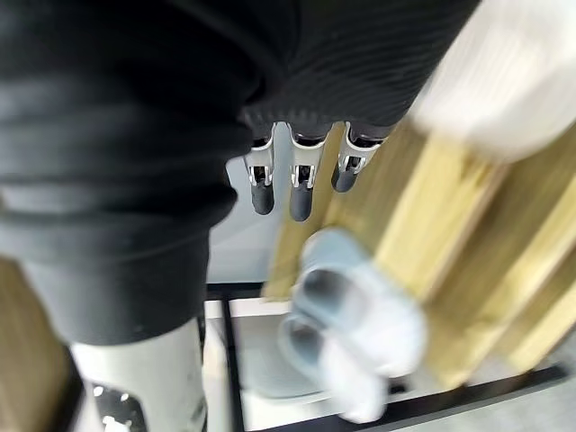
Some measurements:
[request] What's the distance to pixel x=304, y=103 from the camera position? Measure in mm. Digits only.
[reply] 70
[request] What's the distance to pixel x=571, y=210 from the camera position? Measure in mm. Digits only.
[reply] 288
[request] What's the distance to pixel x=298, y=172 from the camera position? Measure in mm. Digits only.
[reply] 153
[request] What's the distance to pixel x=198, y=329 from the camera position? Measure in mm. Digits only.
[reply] 70
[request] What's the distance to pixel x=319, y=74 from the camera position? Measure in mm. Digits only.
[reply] 60
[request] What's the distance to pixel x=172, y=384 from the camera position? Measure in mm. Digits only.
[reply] 64
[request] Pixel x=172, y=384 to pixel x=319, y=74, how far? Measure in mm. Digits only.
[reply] 79
